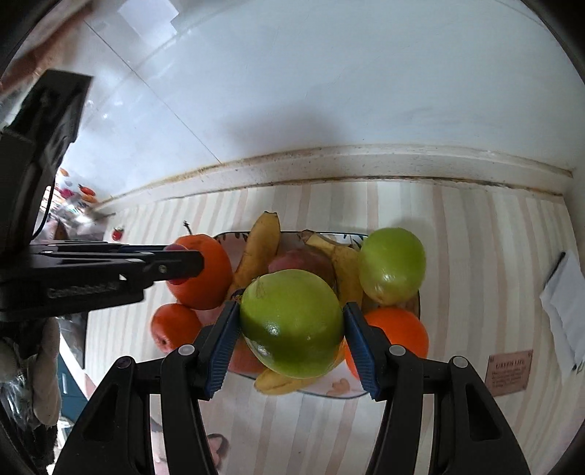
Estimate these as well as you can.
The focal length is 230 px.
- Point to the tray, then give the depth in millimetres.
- 339,389, 174 mm
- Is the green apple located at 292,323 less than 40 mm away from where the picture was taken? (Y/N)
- N
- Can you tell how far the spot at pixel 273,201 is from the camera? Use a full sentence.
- Seen from the camera, the spot at pixel 273,201 lies at a depth of 299 mm.
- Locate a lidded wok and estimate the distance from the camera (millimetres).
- I can't see the lidded wok here.
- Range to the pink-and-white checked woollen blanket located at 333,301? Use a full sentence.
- I can't spot any pink-and-white checked woollen blanket.
